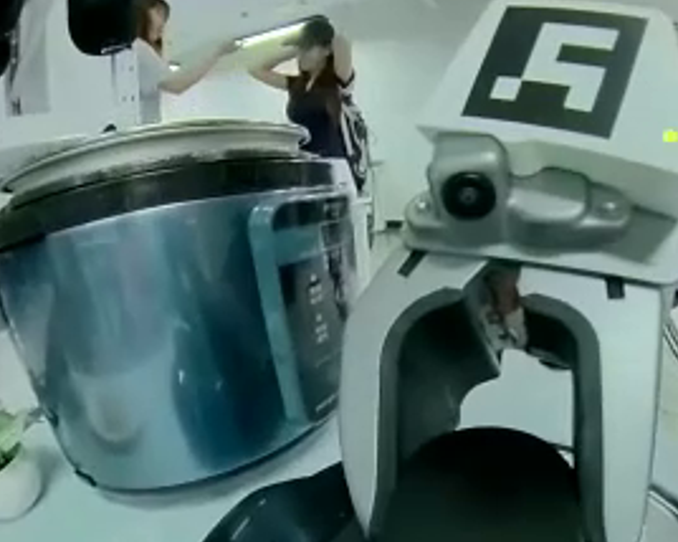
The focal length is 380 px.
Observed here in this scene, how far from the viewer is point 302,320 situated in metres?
0.233

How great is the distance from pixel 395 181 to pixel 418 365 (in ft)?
14.607

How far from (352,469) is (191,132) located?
0.183 meters

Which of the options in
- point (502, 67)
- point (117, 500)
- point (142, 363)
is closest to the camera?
point (502, 67)

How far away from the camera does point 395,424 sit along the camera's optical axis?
0.391ft

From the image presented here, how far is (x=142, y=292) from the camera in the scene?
19.7 cm

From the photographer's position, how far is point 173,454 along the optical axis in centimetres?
21.2

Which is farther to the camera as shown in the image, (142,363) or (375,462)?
(142,363)

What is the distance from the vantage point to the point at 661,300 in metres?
0.091

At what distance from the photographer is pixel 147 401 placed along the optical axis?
0.206 m

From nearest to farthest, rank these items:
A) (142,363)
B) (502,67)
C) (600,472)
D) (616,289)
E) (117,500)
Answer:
(600,472) < (616,289) < (502,67) < (142,363) < (117,500)

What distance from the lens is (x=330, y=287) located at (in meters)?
0.250

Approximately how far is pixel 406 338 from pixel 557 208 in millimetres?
66

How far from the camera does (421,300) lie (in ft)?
0.434

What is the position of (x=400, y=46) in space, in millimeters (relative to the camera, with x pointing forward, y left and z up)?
(4197, -530, 2466)

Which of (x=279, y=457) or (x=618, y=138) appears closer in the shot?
(x=618, y=138)

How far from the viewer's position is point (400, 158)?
4380 millimetres

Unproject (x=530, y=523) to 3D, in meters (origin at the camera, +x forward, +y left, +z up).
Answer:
(0.081, -0.050, -0.069)

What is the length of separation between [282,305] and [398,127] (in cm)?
446.6

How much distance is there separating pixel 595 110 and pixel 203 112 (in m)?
5.468

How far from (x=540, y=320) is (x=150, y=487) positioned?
0.793ft

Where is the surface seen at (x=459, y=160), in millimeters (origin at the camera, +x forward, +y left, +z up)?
(117, -35, 35)
